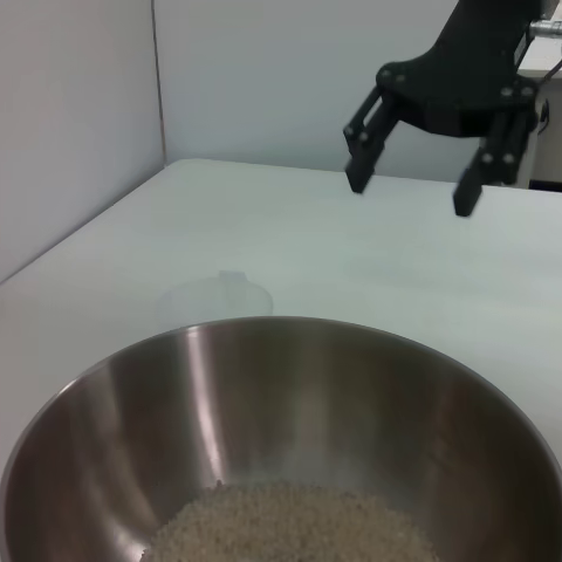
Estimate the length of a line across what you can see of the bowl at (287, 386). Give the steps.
Real size ≈ 21.5 cm
Opposite edges: (19, 439), (542, 439)
Size in pixels = 542 − 19 = 523 px
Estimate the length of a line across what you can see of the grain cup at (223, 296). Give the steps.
Real size ≈ 9.0 cm
Opposite edges: (157, 306), (265, 290)
Size in pixels = √((265 − 157)² + (306 − 290)²) = 109 px
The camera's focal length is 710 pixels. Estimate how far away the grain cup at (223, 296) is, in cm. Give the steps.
Depth = focal length × real size ÷ size in pixels = 710 × 9.0 ÷ 109 = 58.6 cm
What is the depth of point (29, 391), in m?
0.48
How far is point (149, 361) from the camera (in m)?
0.37
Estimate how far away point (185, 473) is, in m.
0.38
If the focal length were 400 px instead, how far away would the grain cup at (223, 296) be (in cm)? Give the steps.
Depth = focal length × real size ÷ size in pixels = 400 × 9.0 ÷ 109 = 33.0 cm
